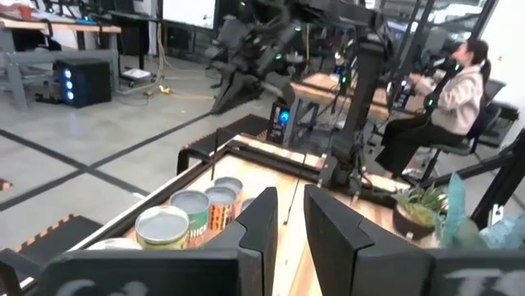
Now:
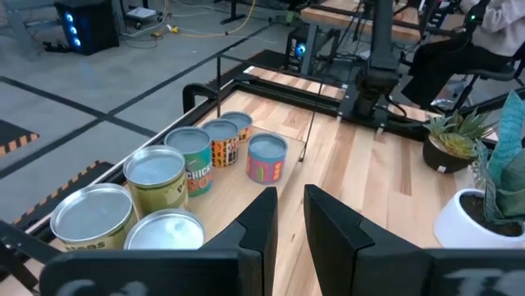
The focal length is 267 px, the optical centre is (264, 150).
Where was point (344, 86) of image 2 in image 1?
[324, 156]
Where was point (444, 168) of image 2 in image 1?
[411, 235]
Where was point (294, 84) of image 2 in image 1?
[279, 152]
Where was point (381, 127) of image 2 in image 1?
[356, 195]
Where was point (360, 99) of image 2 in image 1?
[337, 169]
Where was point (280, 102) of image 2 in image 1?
[267, 168]
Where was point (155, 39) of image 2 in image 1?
[147, 97]
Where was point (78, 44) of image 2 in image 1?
[70, 97]
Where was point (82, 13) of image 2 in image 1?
[80, 70]
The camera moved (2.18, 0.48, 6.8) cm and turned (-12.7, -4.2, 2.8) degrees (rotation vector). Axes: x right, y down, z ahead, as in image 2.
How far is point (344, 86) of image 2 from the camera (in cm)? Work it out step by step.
In image 1: (324, 156)
Lens distortion: small
Corrected for the turn = (324, 156) rotated by (12.7, 4.2, -2.8) degrees = (345, 92)
Parallax in y = 92 - 86 = 6 px, too small to triangulate
Estimated depth ≈ 87.2 cm
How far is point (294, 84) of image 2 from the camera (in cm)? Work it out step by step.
In image 1: (279, 152)
Lens distortion: small
Corrected for the turn = (279, 152) rotated by (12.7, 4.2, -2.8) degrees = (298, 90)
Parallax in y = 90 - 84 = 6 px, too small to triangulate
Estimated depth ≈ 84.7 cm
